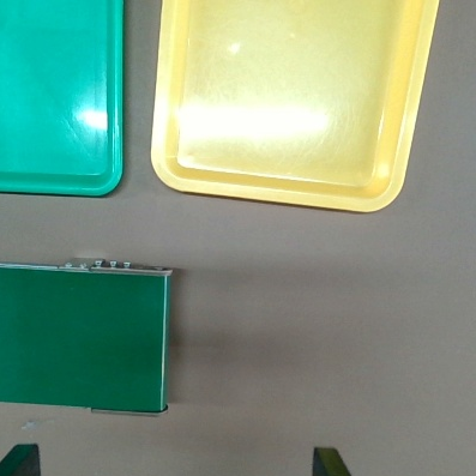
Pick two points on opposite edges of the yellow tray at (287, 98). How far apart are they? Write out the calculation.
Physical size ≈ 26.4 cm
Edge pixels: (157, 87), (418, 107)
Apparent size = √((418 - 157)² + (107 - 87)²) = 262 px
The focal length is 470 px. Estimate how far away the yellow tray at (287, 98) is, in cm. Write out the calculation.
Distance = focal length × physical size / apparent size = 470 × 26.4 / 262 = 47.4 cm
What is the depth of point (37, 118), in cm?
50.1
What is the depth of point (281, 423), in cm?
57.8
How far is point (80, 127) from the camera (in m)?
0.502
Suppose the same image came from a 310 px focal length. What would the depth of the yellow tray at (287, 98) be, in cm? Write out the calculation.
Distance = focal length × physical size / apparent size = 310 × 26.4 / 262 = 31.2 cm
